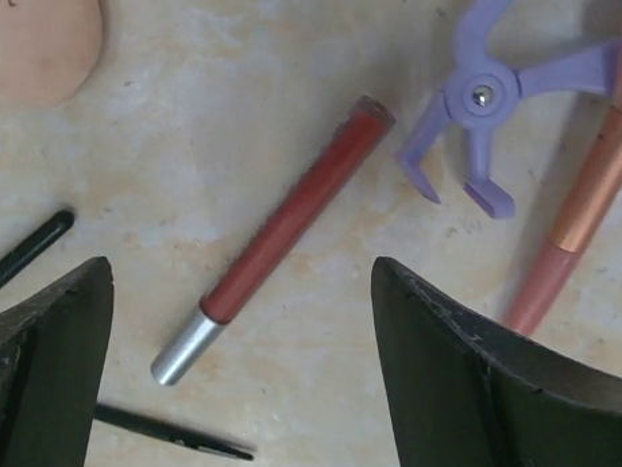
To give the purple lash curler seen at <482, 92> more sideways clearance from the slim red tube seen at <370, 122>, which way should the purple lash curler seen at <482, 92> be slid in the image, right or left?
Answer:
right
To set a block down between the purple lash curler seen at <482, 92> and the slim red tube seen at <370, 122> in the image, which side of the purple lash curler seen at <482, 92> should it go on, right or left?
Answer:
left
